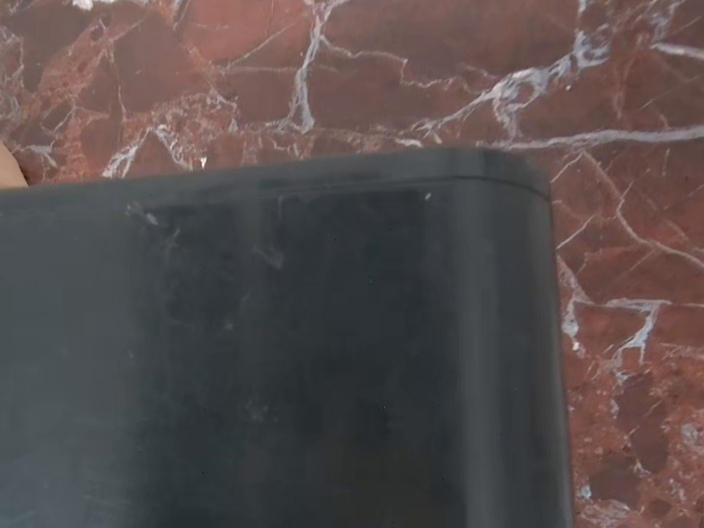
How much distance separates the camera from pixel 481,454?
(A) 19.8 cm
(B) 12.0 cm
B
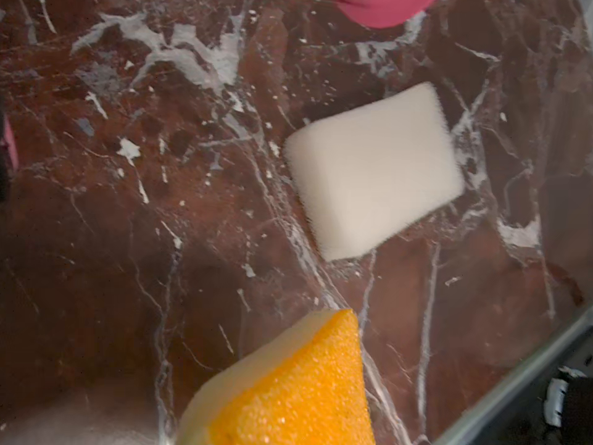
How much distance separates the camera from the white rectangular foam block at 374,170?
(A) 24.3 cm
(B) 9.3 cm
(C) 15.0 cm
A
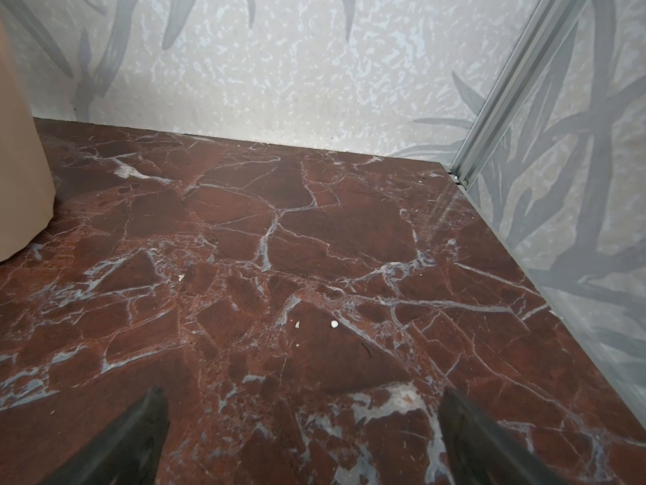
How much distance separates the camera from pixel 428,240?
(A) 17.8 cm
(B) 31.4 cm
B
